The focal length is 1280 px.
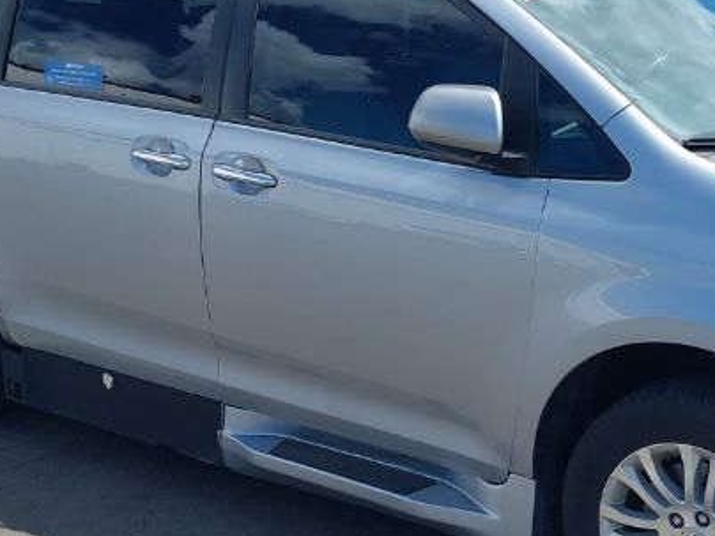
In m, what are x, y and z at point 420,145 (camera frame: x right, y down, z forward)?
(0.18, -0.35, 3.68)

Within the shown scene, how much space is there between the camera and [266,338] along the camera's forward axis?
4.06 metres

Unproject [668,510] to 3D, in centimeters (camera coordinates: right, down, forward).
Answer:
(81, 63, 327)

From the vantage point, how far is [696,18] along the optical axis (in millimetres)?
4077

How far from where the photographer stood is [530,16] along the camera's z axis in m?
3.59

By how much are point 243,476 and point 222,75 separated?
60.7 inches

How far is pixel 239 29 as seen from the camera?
4178 mm

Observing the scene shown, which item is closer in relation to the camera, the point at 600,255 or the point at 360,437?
the point at 600,255

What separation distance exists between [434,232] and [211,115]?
3.29 ft

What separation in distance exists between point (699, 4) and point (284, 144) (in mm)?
1477

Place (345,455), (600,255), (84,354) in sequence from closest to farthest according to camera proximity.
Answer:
(600,255) < (345,455) < (84,354)

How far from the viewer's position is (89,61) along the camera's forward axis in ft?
15.2

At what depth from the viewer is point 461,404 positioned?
362 centimetres

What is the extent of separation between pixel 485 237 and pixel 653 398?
0.63 metres

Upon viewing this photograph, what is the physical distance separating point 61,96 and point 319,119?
47.5 inches

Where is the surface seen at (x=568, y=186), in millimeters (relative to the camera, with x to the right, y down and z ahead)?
(566, -218, 3381)

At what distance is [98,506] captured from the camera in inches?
181

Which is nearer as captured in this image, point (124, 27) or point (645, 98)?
point (645, 98)

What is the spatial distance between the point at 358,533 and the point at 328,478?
455mm

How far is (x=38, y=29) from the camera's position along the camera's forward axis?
4897 millimetres

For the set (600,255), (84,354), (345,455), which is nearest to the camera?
(600,255)

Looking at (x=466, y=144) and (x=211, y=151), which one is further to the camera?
(x=211, y=151)

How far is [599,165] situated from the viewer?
3.35 metres
